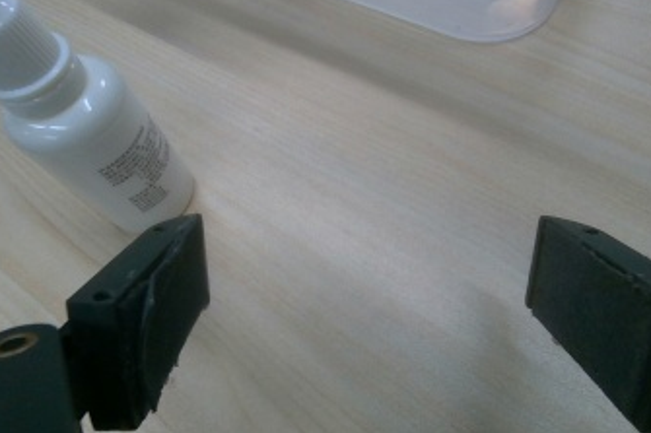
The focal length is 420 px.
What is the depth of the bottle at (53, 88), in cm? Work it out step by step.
Real size ≈ 2.6 cm
Edge pixels: (12, 139), (82, 54)
Size in pixels = √((82 - 12)² + (139 - 54)²) = 110 px
Depth = focal length × real size / size in pixels = 420 × 2.6 / 110 = 9.9 cm
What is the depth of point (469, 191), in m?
0.13
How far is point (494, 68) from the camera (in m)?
0.16
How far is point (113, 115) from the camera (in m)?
0.10
